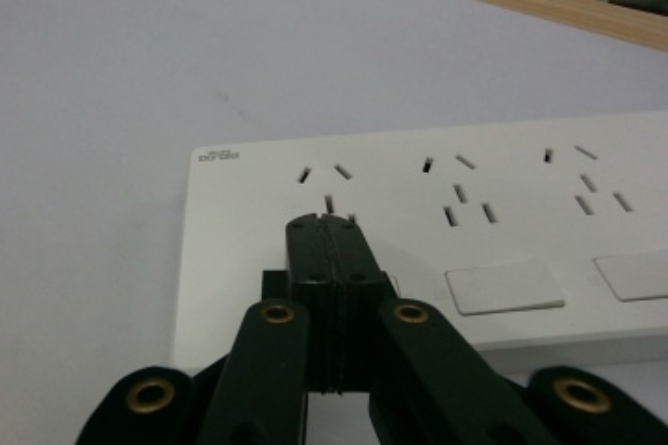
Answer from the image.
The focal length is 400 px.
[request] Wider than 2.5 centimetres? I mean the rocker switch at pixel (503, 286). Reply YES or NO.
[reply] NO
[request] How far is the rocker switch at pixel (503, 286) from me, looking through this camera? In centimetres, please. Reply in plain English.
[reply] The rocker switch at pixel (503, 286) sits 11.2 centimetres from the camera.
